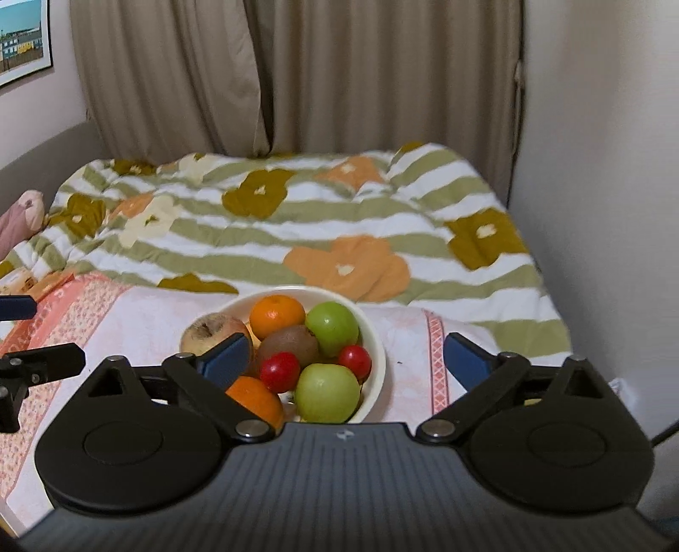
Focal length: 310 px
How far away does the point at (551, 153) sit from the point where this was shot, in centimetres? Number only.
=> 82.6
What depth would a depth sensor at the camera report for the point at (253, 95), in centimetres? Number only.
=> 101.0
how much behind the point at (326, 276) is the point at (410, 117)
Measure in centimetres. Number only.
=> 49.2
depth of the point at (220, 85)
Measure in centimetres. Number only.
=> 102.7
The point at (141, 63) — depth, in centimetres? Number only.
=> 104.6
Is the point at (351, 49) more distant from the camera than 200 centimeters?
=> nope
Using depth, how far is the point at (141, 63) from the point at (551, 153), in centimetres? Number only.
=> 174.2
